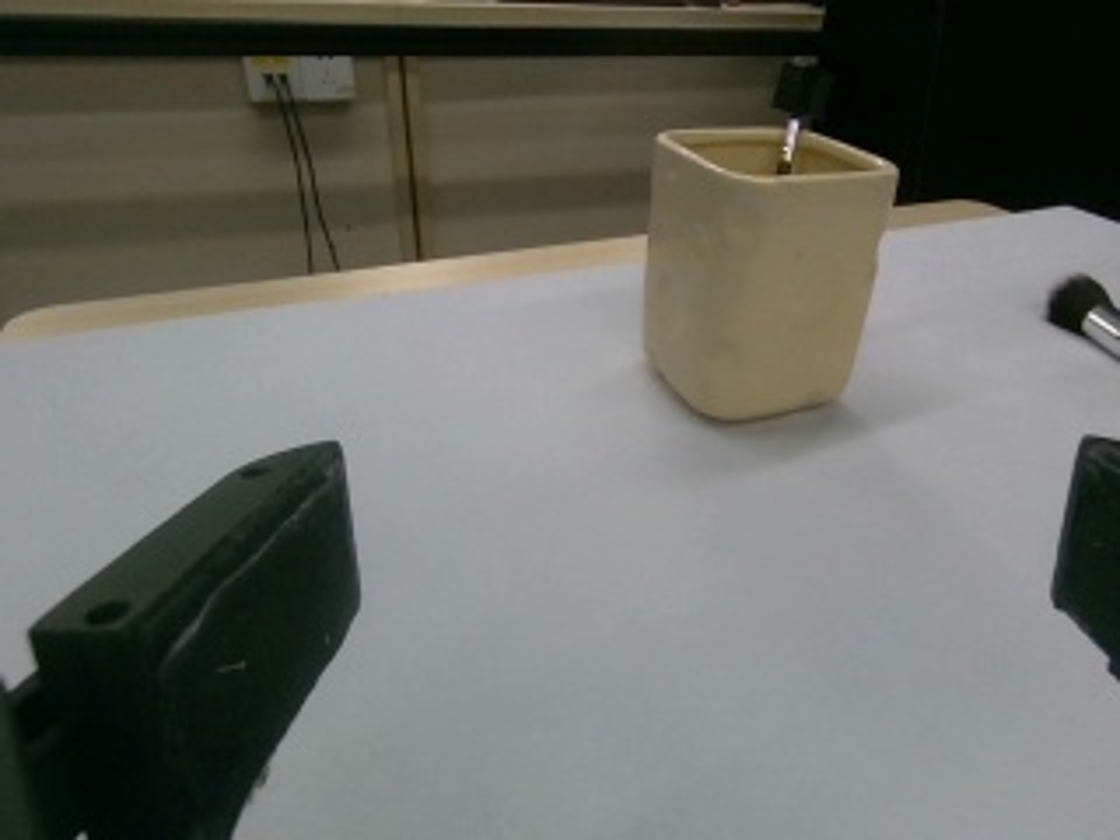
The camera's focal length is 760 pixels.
A gripper sweeps horizontally across the image from the right edge to the left edge. Which does it pass first, the cup or the silver ferrule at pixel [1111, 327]?
The silver ferrule
If someone pokes the left side of the cup from the camera's perspective, does it slide closer or farther with respect to the silver ferrule?
Closer
